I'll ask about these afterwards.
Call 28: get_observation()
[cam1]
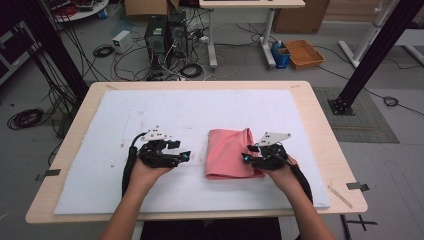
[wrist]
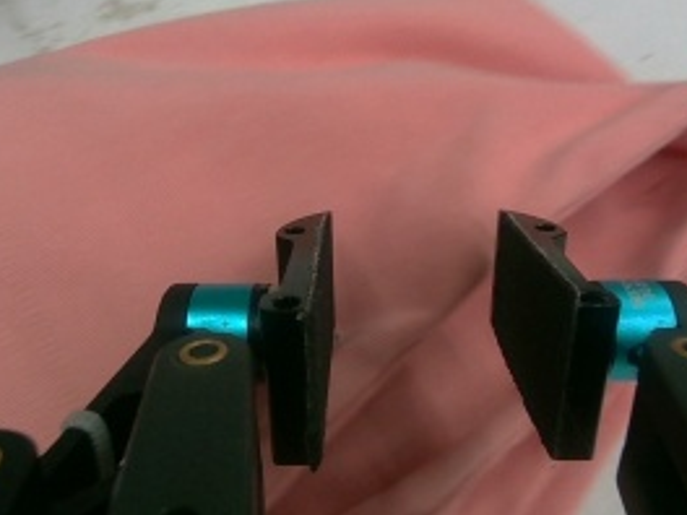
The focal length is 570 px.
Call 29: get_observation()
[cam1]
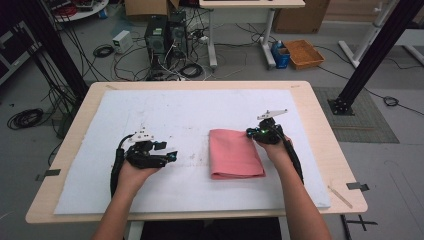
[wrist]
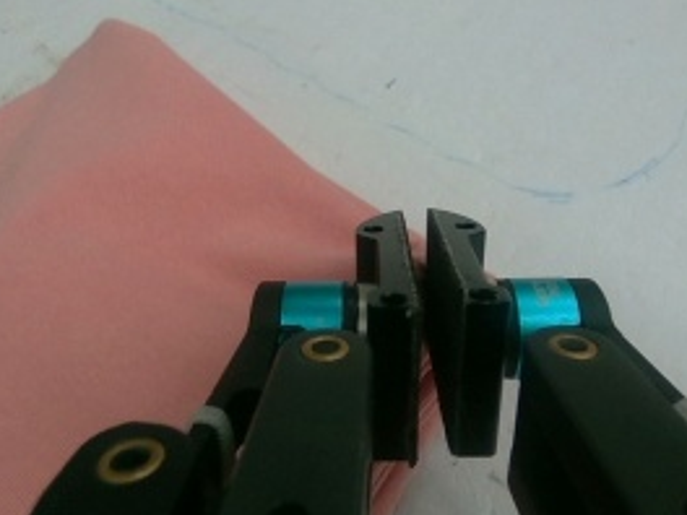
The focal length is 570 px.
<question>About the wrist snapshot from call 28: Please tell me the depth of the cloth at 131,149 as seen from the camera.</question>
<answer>about 5.6 in</answer>
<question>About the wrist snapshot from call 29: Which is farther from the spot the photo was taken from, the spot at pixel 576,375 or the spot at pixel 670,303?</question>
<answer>the spot at pixel 670,303</answer>
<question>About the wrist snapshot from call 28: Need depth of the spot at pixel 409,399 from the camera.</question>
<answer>about 4.3 in</answer>
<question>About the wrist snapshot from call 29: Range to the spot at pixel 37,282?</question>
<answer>about 5.0 in</answer>
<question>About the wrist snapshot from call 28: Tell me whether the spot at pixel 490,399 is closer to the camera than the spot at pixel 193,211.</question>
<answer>yes</answer>
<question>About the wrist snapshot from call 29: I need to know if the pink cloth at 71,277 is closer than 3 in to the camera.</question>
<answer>no</answer>
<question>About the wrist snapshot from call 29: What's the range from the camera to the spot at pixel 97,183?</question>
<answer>about 5.5 in</answer>
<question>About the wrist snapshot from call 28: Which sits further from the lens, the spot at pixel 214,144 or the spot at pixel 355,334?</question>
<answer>the spot at pixel 214,144</answer>
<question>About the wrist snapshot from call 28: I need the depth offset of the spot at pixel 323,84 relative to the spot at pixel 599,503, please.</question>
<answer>about 1.3 in</answer>
